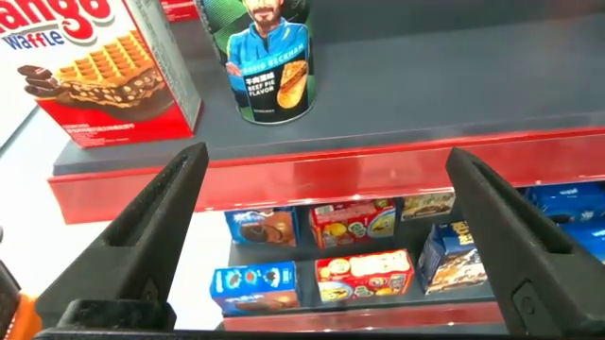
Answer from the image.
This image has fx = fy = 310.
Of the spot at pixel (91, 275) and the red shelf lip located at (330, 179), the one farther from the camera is the red shelf lip located at (330, 179).
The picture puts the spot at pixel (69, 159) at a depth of 22.6 cm.
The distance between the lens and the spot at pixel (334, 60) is 26.4 cm.
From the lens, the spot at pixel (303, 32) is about 19.3 cm away.
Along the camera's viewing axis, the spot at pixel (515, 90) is 22.3 cm out.
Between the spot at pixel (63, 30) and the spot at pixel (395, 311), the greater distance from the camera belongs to the spot at pixel (395, 311).
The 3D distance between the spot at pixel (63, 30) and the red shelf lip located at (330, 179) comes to 17.8 cm.
